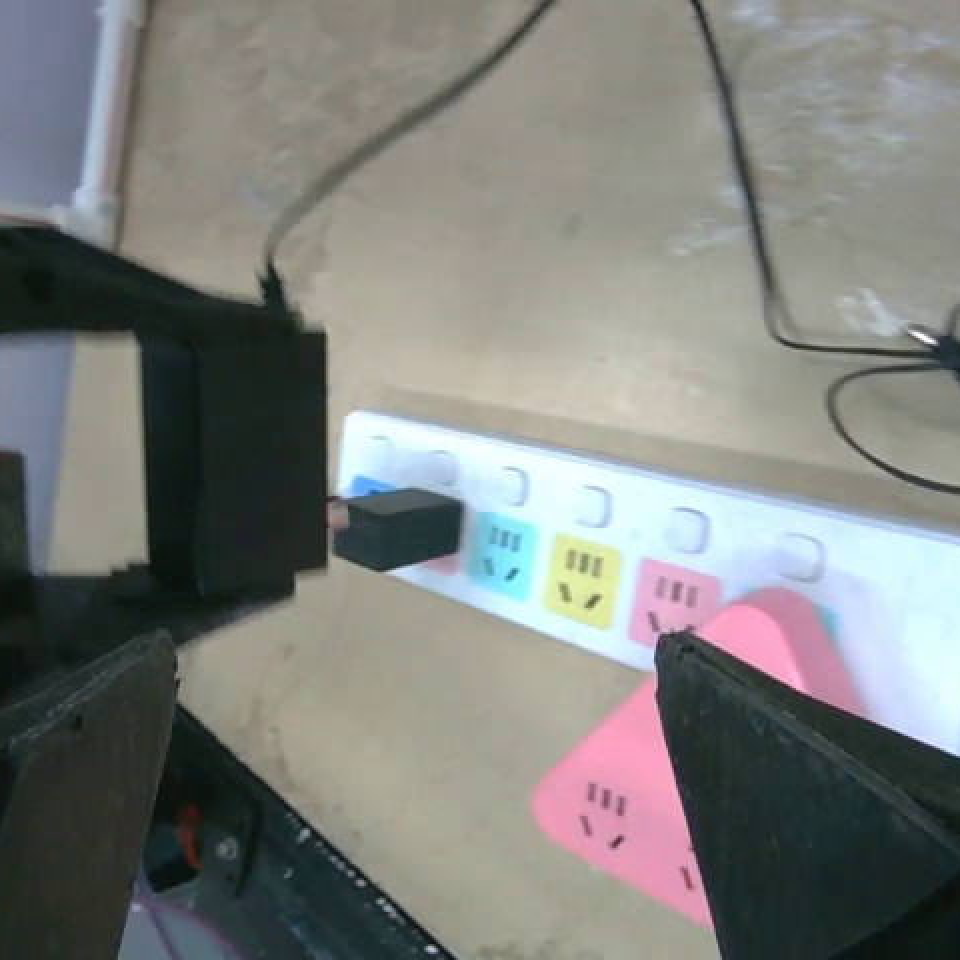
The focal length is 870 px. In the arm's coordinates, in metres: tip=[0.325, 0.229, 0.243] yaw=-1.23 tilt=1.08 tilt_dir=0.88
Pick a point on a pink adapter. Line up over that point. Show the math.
Pink adapter: at (609, 809)
Going straight down, the gripper lands at: (827, 586)
Error right in the picture ≈ -0.071 m
Error up in the picture ≈ -0.084 m
Picture right, in the arm's axes = (cos(yaw), sin(yaw)) = (cos(-1.23), sin(-1.23)) = (0.334, -0.942)
Picture up, in the arm's axes = (-sin(yaw), cos(yaw)) = (0.942, 0.334)
Move = error right × picture right + error up × picture up = -0.071 × (0.334, -0.942) + (-0.084) × (0.942, 0.334) = (-0.103, 0.039) m
New position = tip + move = (0.325, 0.229) + (-0.103, 0.039) = (0.222, 0.268) m
Length of the move = √((-0.103)² + 0.039²) = 0.110 m
Lined up already (within 0.02 m)? 0.110 ≥ 0.02, so no
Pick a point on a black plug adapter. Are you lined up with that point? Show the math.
Black plug adapter: at (403, 521)
Going straight down, the gripper lands at: (827, 586)
Error right in the picture ≈ -0.161 m
Error up in the picture ≈ 0.023 m
Picture right, in the arm's axes = (cos(yaw), sin(yaw)) = (cos(-1.23), sin(-1.23)) = (0.334, -0.942)
Picture up, in the arm's axes = (-sin(yaw), cos(yaw)) = (0.942, 0.334)
Move = error right × picture right + error up × picture up = -0.161 × (0.334, -0.942) + 0.023 × (0.942, 0.334) = (-0.032, 0.159) m
New position = tip + move = (0.325, 0.229) + (-0.032, 0.159) = (0.293, 0.388) m
Length of the move = √((-0.032)² + 0.159²) = 0.162 m
Lined up (within 0.02 m)? 0.162 ≥ 0.02, so no
